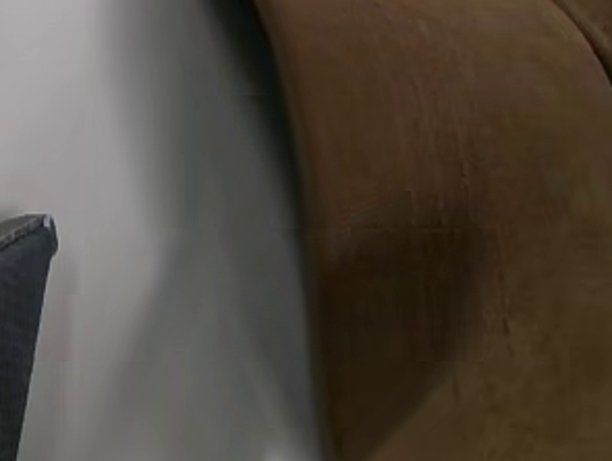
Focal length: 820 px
Query: camera-to-point at 175,75 minus camera-to-point at 36,441 in millimetres?
Result: 53 millimeters
Query: If I'm looking through this camera, how far away is the point at 160,233 in millimetres?
Result: 132 millimeters
Query: Compute the depth of the point at 121,165 in camera coordinates. Give it in millimetres.
Result: 132 millimeters
Query: From the camera, how far is the point at 467,275 in millimetres?
Result: 135 millimeters
Query: Judge whether the point at 378,73 lies more than 70 millimeters away from the camera.
Result: Yes
Query: What's the distance between the point at 160,233 and the point at 214,175 in millimetres?
Result: 21 millimeters
